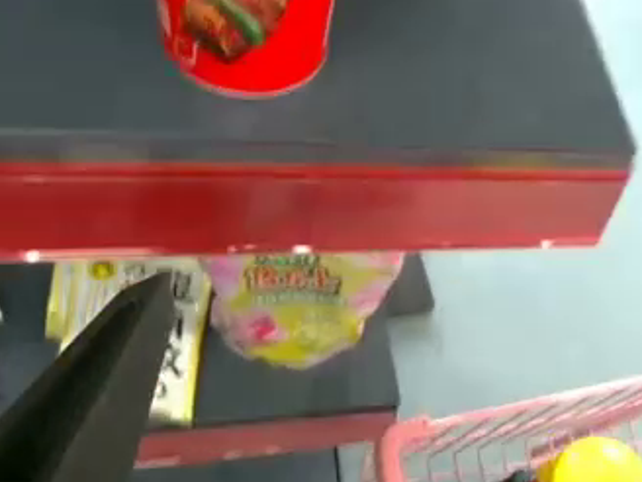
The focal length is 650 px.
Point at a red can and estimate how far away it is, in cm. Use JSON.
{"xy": [243, 14], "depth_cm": 20.4}
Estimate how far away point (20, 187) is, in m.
0.217
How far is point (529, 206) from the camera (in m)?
0.277
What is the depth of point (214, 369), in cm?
62.3
